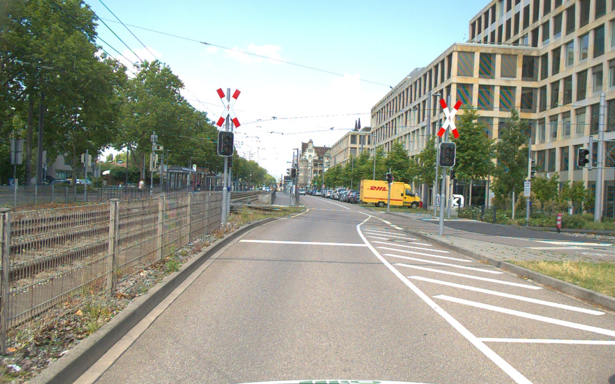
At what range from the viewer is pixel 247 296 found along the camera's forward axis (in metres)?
7.12

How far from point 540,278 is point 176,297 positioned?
626cm

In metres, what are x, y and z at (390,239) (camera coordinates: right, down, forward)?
(2.44, 1.50, 16.14)

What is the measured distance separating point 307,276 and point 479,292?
275 centimetres

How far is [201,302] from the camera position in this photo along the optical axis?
6580 mm

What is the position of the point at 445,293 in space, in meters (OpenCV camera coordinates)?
(1.94, 1.47, 7.56)

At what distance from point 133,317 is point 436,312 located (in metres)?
3.55

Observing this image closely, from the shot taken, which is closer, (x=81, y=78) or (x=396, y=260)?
(x=396, y=260)

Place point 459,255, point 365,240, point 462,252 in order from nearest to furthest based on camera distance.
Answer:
point 459,255 → point 462,252 → point 365,240

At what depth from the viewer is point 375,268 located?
9849mm

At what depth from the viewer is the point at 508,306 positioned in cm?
689

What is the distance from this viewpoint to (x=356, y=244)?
46.3 ft

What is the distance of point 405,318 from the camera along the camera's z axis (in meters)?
6.11

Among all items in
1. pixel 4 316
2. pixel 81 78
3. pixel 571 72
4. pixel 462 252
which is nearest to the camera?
pixel 4 316

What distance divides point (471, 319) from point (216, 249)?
22.0ft

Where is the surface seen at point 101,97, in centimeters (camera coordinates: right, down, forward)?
(-1611, -668, 3948)

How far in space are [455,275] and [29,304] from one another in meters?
7.07

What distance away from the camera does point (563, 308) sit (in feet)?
22.5

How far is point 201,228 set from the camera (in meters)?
12.5

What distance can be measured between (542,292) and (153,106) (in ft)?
246

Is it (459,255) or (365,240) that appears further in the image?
(365,240)

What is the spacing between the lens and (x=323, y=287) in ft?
25.9
